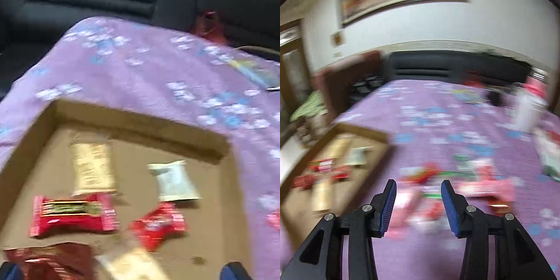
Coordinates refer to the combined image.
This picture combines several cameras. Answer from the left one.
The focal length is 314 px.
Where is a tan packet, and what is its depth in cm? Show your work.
Position in the image: (93, 168)
Opposite edges: (72, 165), (112, 163)
Size in the image = sqrt((112 - 72)^2 + (165 - 163)^2) = 40 px
True size ≈ 3.8 cm
Distance = focal length * true size / size in the image = 314 * 3.8 / 40 = 29.8 cm
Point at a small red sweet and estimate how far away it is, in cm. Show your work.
Position in the image: (157, 226)
Opposite edges: (149, 212), (168, 238)
Size in the image = sqrt((168 - 149)^2 + (238 - 212)^2) = 32 px
True size ≈ 2.8 cm
Distance = focal length * true size / size in the image = 314 * 2.8 / 32 = 27.5 cm
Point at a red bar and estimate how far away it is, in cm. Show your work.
Position in the image: (73, 214)
Opposite edges: (33, 217), (115, 212)
Size in the image = sqrt((115 - 33)^2 + (217 - 212)^2) = 82 px
True size ≈ 6.8 cm
Distance = focal length * true size / size in the image = 314 * 6.8 / 82 = 26.0 cm
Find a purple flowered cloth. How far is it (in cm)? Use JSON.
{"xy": [124, 64], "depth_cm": 49.3}
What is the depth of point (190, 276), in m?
0.242
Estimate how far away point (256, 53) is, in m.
1.247
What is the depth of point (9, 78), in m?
1.091
